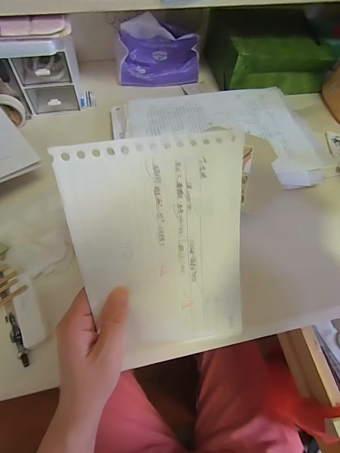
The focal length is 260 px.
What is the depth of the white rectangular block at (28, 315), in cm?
26.9
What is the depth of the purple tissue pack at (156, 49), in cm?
48.2
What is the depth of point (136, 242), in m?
0.201
